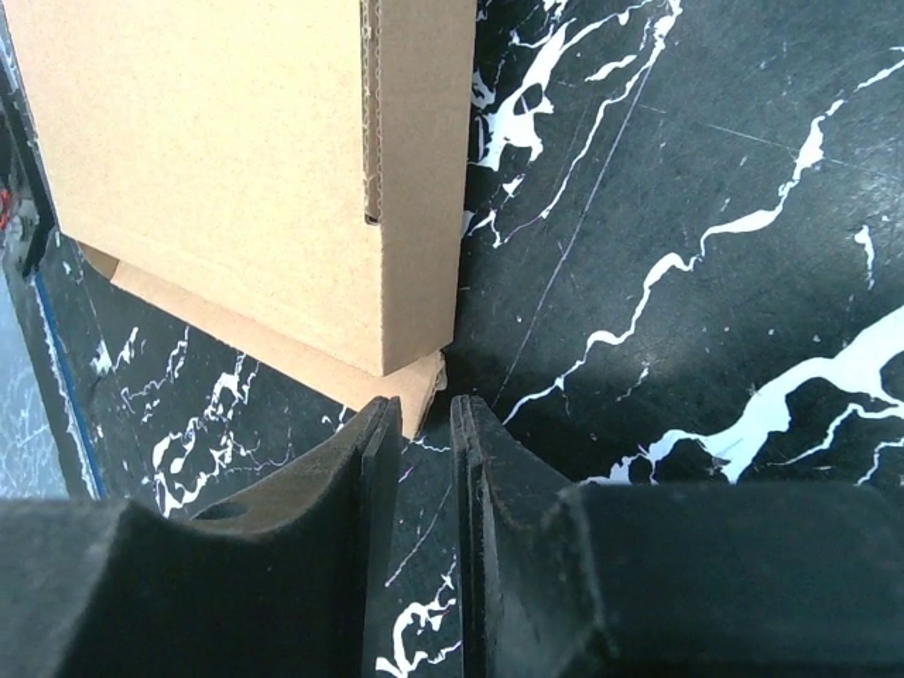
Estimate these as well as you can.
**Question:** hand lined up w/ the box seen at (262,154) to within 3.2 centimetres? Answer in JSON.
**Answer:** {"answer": false}

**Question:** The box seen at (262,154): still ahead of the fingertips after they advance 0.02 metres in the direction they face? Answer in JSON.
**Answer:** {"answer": true}

